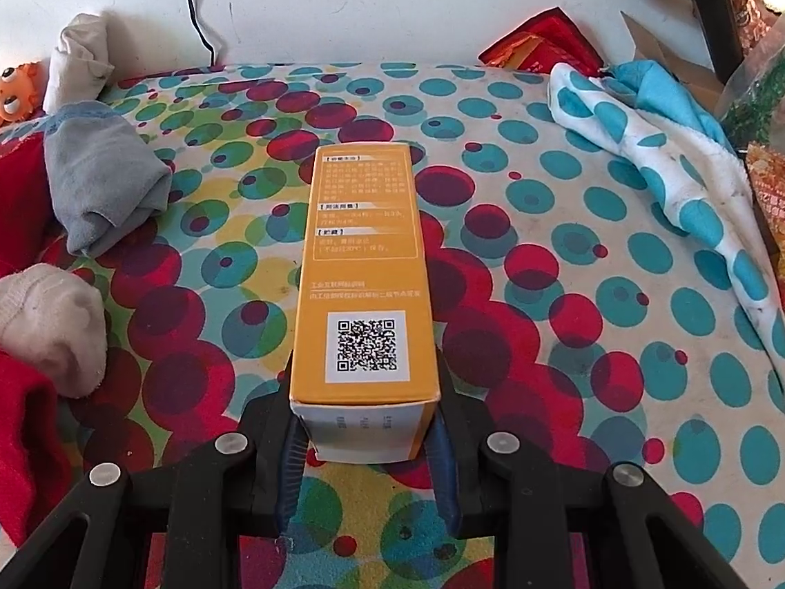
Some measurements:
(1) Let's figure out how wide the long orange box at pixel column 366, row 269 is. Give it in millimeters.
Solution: About 31 millimeters across.
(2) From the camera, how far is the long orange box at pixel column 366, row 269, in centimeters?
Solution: The depth is 10.2 centimeters.
